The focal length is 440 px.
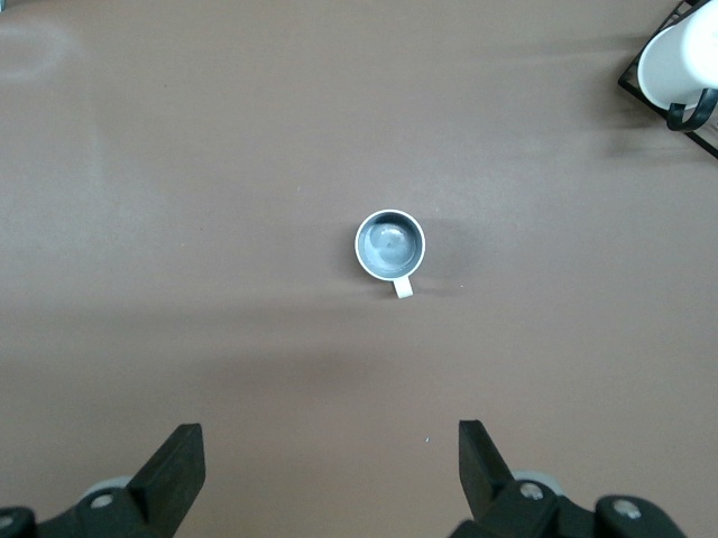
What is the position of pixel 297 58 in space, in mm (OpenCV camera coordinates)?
(-90, -297, 605)

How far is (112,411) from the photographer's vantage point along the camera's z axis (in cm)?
66.1

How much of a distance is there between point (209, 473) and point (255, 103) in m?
0.553

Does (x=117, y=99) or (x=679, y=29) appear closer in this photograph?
(x=679, y=29)

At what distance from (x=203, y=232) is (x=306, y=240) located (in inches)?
6.01

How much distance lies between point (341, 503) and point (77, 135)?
2.207 feet

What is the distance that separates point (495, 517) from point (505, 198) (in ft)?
1.806

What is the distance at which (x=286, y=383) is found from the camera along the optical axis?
63.6 cm

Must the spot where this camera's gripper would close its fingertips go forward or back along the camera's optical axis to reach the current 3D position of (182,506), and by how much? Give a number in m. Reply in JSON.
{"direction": "back", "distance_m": 0.031}

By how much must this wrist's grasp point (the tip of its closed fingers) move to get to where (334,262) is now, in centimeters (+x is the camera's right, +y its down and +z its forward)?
(-2.8, -7.1, 45.7)

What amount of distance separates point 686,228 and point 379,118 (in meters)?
0.441

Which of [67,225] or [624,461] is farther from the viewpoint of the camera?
[67,225]

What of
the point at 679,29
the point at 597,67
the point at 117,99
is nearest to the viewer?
the point at 679,29

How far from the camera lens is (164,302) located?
0.643m

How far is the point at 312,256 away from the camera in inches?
24.49

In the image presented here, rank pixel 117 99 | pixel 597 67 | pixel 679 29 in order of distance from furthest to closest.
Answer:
pixel 117 99 > pixel 597 67 > pixel 679 29

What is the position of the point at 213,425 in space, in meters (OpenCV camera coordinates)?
(-0.223, 0.233, 0.649)

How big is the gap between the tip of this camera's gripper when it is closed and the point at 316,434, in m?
0.511

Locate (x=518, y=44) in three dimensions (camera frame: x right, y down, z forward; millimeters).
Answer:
(212, -306, 581)

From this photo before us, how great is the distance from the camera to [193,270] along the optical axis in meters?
0.636

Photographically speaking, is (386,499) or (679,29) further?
(386,499)

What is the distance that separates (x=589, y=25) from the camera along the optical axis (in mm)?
573

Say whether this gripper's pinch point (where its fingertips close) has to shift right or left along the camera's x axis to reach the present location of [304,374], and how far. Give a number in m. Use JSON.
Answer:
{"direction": "left", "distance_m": 0.073}

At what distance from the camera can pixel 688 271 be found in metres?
0.584

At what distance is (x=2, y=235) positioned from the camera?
653 millimetres

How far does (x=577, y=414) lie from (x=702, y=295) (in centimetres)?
23.4

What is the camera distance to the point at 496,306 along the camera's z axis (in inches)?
23.90
